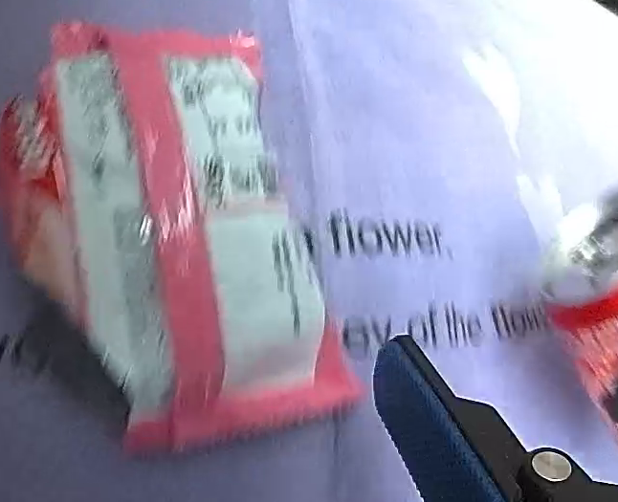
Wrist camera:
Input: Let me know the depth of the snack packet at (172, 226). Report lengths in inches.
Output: 5.7 in
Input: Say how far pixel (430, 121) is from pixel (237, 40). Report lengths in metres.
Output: 0.093 m
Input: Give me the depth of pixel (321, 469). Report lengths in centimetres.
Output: 17.2 cm
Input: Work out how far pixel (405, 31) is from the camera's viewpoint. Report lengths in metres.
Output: 0.259 m
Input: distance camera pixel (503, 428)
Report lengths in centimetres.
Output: 9.1 cm
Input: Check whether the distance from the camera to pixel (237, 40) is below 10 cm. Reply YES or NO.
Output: NO
